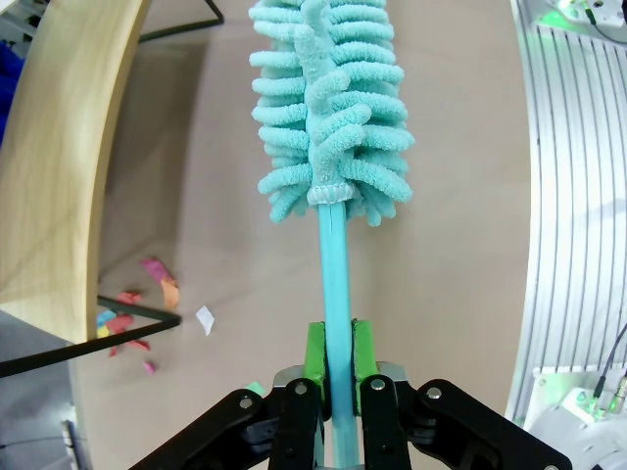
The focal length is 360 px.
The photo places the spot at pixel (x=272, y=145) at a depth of 13 centimeters.
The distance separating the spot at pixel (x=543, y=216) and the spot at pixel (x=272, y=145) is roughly 49 centimeters.
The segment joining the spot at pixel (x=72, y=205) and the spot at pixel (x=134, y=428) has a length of 35 centimeters.
